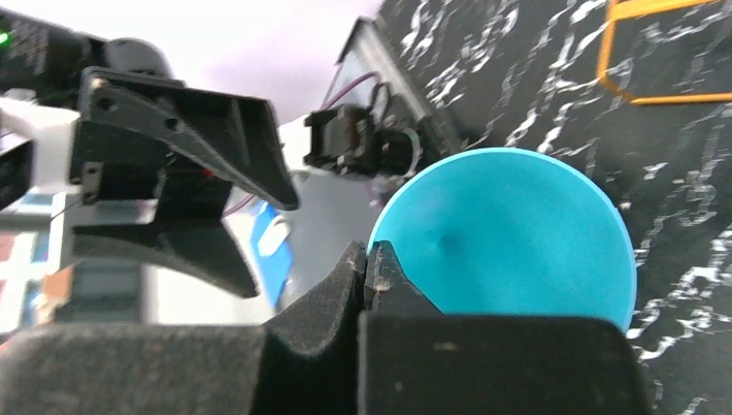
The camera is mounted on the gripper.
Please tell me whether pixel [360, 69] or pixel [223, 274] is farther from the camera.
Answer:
pixel [360, 69]
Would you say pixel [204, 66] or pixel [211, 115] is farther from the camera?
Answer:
pixel [204, 66]
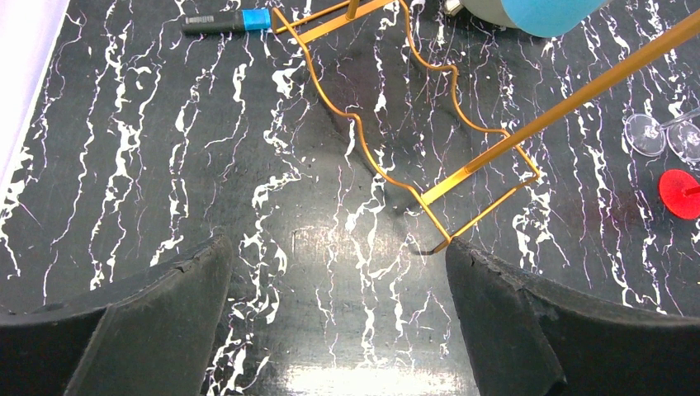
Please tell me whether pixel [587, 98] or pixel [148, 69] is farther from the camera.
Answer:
pixel [148, 69]
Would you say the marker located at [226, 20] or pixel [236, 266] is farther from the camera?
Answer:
marker located at [226, 20]
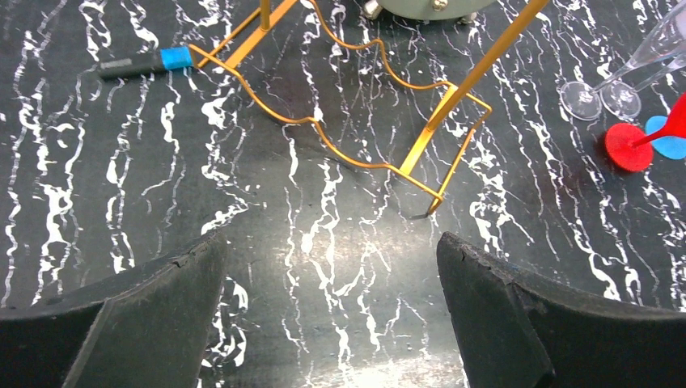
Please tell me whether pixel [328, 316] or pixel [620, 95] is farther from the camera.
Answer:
pixel [620, 95]
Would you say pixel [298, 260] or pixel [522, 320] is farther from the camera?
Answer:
pixel [298, 260]
